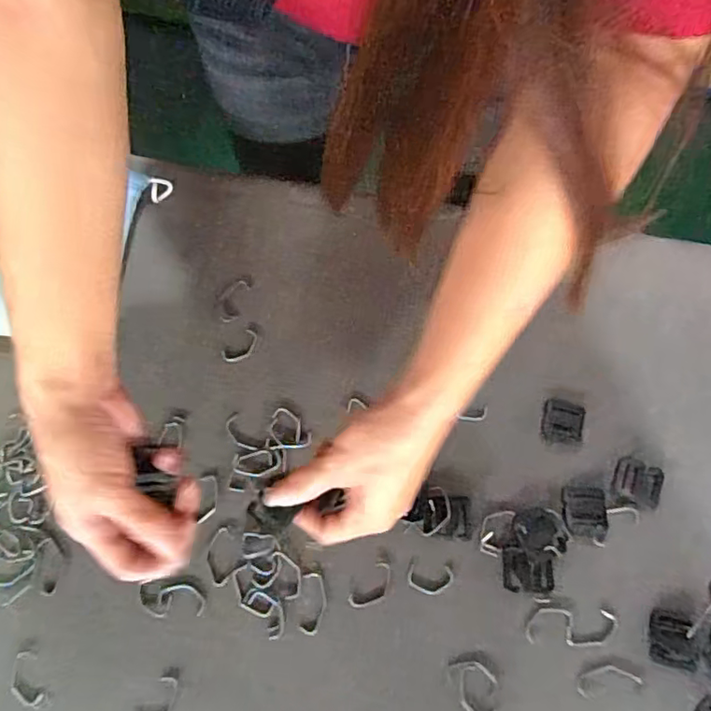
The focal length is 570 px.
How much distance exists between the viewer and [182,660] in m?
0.399

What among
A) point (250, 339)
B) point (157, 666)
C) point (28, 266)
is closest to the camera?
point (28, 266)

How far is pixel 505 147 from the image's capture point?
0.930 ft

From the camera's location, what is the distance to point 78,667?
40.0 cm

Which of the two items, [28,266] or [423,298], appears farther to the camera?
[423,298]

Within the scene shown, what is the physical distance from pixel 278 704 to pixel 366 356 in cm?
24.5

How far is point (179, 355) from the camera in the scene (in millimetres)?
472

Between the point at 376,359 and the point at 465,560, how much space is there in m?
0.160

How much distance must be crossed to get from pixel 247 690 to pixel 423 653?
0.392ft

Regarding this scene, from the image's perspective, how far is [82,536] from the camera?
0.335 meters

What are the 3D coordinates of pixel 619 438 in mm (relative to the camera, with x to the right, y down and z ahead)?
(200, 62, 433)

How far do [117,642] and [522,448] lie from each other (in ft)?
1.043

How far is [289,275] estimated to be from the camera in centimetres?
48.6

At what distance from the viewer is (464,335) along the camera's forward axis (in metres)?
0.303

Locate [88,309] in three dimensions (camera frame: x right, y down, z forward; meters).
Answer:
(-0.151, -0.026, 0.323)

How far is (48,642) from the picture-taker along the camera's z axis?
40.5cm

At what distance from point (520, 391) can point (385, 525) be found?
6.58 inches

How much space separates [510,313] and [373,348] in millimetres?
172

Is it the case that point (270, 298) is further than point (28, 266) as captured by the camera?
Yes

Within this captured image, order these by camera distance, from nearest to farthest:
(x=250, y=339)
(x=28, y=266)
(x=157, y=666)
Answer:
(x=28, y=266)
(x=157, y=666)
(x=250, y=339)

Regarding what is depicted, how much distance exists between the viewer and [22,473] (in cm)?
43.8

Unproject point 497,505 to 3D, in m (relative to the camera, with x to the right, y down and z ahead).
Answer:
(0.104, 0.110, 0.425)

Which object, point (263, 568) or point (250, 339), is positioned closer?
point (263, 568)
